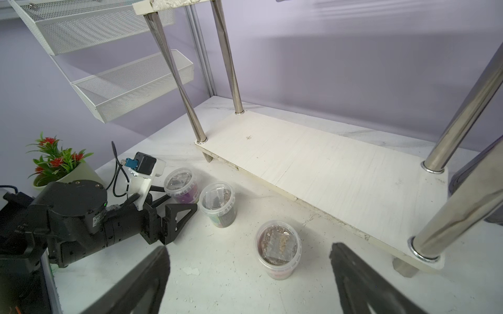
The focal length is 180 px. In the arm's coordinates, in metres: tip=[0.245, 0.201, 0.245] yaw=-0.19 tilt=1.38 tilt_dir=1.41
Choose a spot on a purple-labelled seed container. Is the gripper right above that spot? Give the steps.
Purple-labelled seed container: pixel (180, 184)
Where the gripper would land: below the picture
Gap right in the picture ≈ -0.179 m
Gap up in the picture ≈ 0.222 m
Picture right, in the arm's axes = (cos(yaw), sin(yaw)) = (cos(-0.19), sin(-0.19)) = (0.982, -0.189)
Picture up, in the arm's axes = (-sin(yaw), cos(yaw)) = (0.189, 0.982)
Move = gap right · picture right + gap up · picture up = -0.179 · (0.982, -0.189) + 0.222 · (0.189, 0.982) = (-0.134, 0.252) m
Goal = tip + move = (0.245, 0.201) + (-0.134, 0.252) = (0.111, 0.453) m
Length of the move = √((-0.134)² + 0.252²) = 0.285 m
Lined up (within 0.02 m)? 0.285 ≥ 0.02, so no
